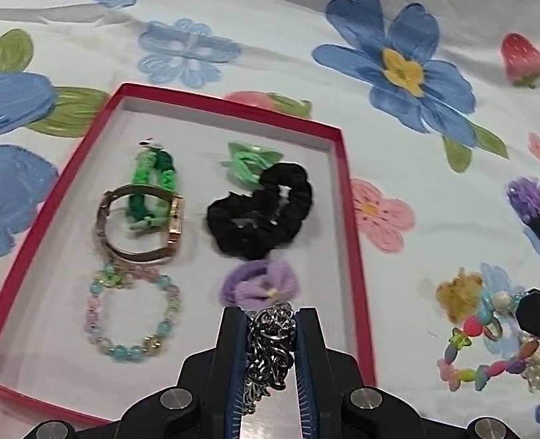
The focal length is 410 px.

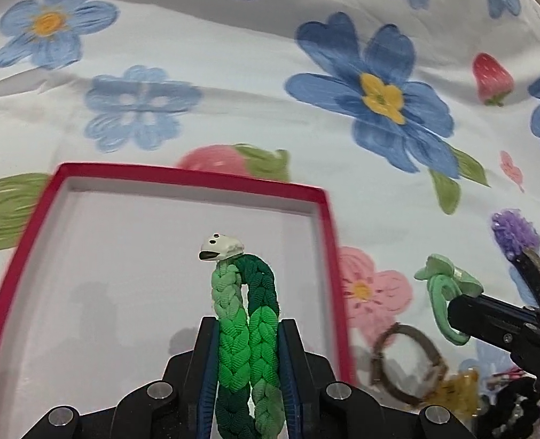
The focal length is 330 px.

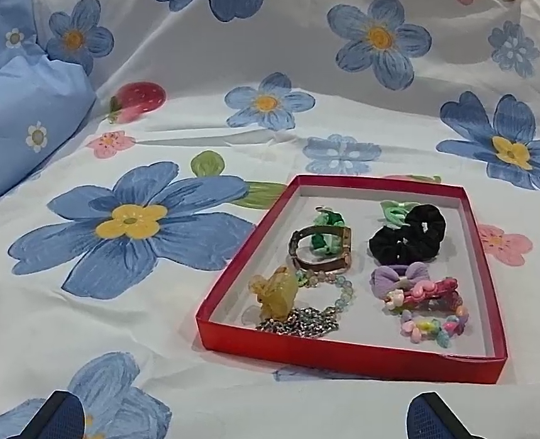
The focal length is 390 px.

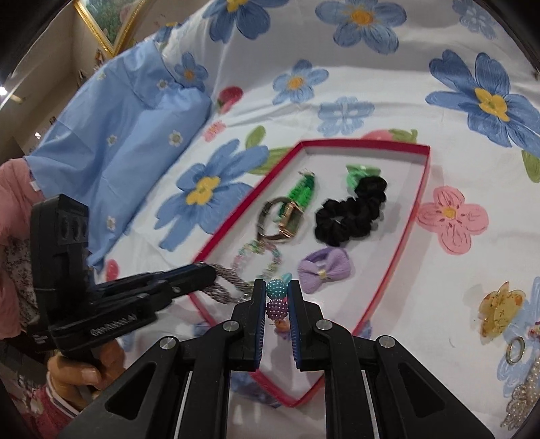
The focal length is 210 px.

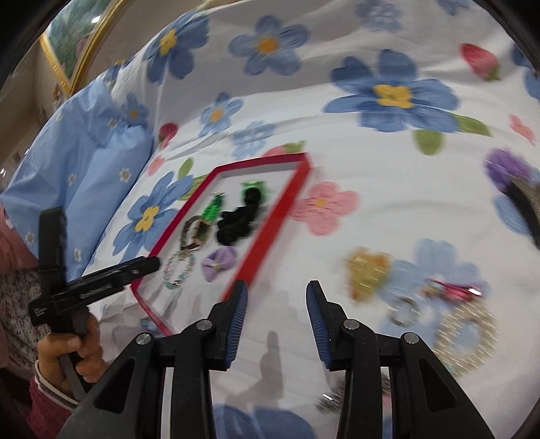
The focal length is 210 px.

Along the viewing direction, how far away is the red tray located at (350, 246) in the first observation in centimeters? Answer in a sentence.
The photo places the red tray located at (350, 246) in the first observation at a depth of 29.3 cm.
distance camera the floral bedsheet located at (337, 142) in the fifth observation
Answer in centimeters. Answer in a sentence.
The floral bedsheet located at (337, 142) in the fifth observation appears at a camera distance of 29.1 cm.
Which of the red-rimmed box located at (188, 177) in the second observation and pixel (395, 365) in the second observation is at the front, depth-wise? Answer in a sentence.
Comparing how far the red-rimmed box located at (188, 177) in the second observation and pixel (395, 365) in the second observation are from the camera, the nearer is pixel (395, 365) in the second observation.
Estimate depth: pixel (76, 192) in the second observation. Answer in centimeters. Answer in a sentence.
Looking through the camera, pixel (76, 192) in the second observation is about 22.5 cm away.
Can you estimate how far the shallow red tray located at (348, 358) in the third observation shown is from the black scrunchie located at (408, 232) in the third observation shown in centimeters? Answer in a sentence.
The direct distance between the black scrunchie located at (408, 232) in the third observation shown and the shallow red tray located at (348, 358) in the third observation shown works out to 17.9 cm.
